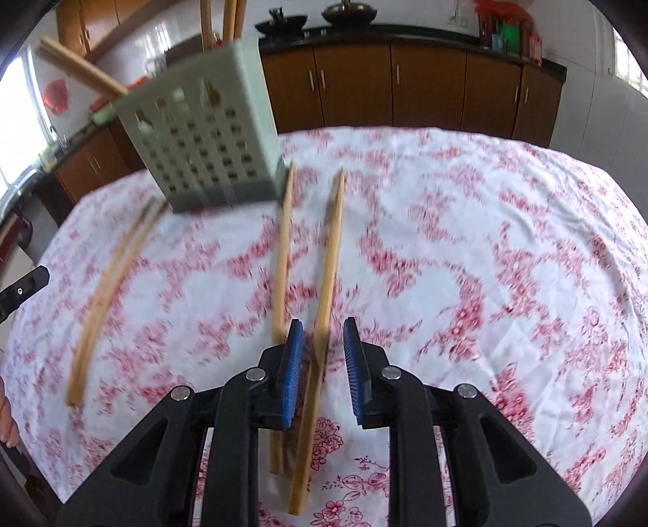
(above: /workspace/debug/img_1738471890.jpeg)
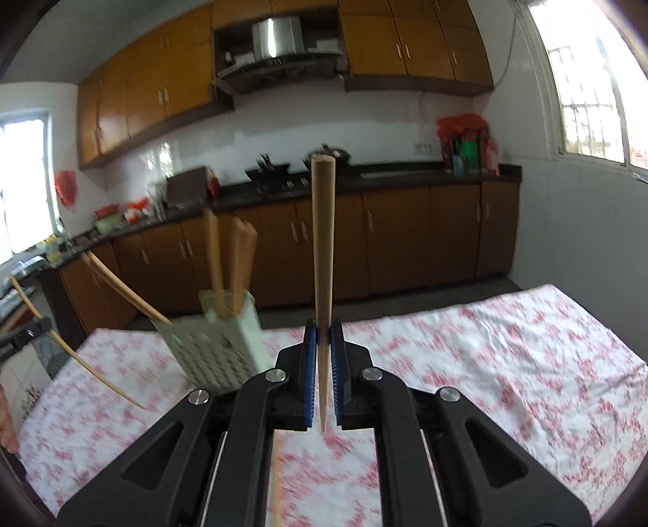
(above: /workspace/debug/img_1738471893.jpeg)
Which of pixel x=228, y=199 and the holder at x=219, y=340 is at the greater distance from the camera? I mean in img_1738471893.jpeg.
Pixel x=228, y=199, it's more distant.
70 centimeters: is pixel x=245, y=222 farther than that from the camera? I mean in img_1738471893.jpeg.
Yes.
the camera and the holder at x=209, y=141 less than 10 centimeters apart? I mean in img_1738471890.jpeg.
No.
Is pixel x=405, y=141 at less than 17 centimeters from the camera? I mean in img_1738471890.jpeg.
No.
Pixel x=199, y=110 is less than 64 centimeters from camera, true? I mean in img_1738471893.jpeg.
No.
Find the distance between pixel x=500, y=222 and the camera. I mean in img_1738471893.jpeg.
About 135.5 centimeters from the camera.
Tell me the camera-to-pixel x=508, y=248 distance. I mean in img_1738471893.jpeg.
The camera is 142.5 centimeters from pixel x=508, y=248.
